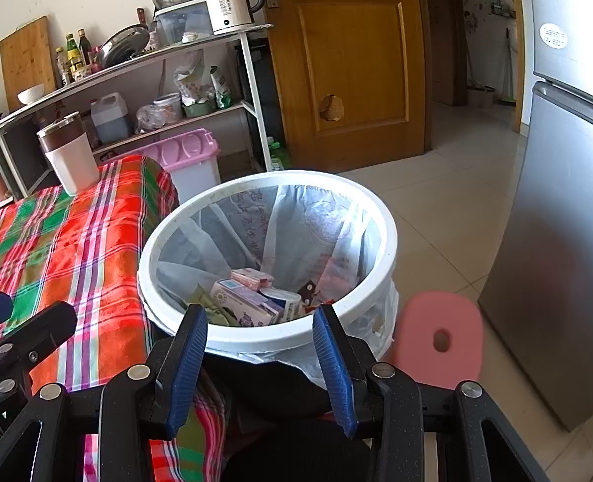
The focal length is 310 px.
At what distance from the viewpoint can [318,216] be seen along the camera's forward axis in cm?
37.4

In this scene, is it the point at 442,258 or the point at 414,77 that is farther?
the point at 414,77

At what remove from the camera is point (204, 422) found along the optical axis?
201 millimetres

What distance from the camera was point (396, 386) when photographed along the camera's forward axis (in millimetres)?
73

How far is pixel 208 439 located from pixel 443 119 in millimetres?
2468

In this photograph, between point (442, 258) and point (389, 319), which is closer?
point (389, 319)

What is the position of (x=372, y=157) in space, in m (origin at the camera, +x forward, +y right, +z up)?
(1.447, 0.381, 0.405)

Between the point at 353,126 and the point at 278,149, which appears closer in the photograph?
the point at 278,149

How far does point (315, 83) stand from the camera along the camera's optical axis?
45.86 inches

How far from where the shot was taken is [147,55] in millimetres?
774

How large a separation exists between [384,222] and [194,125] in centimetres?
129.9

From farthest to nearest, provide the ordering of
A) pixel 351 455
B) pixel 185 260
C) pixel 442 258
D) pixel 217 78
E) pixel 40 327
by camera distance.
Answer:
pixel 217 78, pixel 442 258, pixel 185 260, pixel 351 455, pixel 40 327

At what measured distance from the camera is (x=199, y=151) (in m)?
1.017

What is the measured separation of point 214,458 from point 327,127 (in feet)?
4.300

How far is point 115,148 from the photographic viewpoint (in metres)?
1.169

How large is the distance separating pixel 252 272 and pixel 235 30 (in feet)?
2.875

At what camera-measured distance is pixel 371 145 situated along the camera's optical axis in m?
1.408

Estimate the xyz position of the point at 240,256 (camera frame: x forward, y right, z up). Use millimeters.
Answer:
(407, -76, -22)

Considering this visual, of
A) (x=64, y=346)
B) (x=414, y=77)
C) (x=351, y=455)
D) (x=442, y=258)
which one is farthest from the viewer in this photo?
(x=414, y=77)

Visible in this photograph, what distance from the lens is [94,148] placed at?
1131mm

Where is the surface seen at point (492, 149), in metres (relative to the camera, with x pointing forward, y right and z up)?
(1.599, 1.264, 0.560)

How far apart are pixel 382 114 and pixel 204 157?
34.28 inches

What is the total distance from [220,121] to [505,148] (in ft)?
5.805
